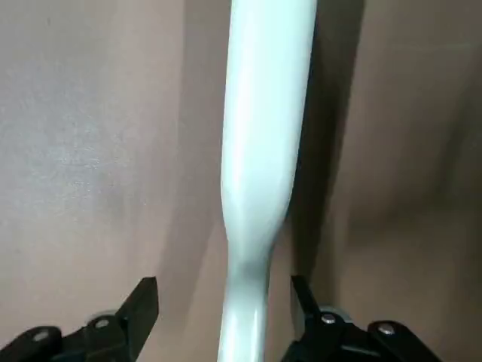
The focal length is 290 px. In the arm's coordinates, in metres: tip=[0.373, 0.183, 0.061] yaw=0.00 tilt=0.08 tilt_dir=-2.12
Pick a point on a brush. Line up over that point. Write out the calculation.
Brush: pixel (263, 151)
Going straight down, the gripper lands at: (226, 284)
Gap right in the image ≈ 0.019 m
Gap up in the image ≈ 0.070 m
Image right, in the arm's axes = (cos(yaw), sin(yaw)) = (cos(0.00), sin(0.00)) = (1.000, 0.000)
Image up, in the arm's axes = (-sin(yaw), cos(yaw)) = (0.000, 1.000)
Move = gap right × image right + gap up × image up = 0.019 × (1.000, 0.000) + 0.070 × (0.000, 1.000) = (0.019, 0.070) m
Target = tip + move = (0.373, 0.183) + (0.019, 0.070) = (0.392, 0.253) m
Distance to move = √(0.019² + 0.070²) = 0.073 m
Already lined up (within 0.02 m)? 0.073 ≥ 0.02, so no
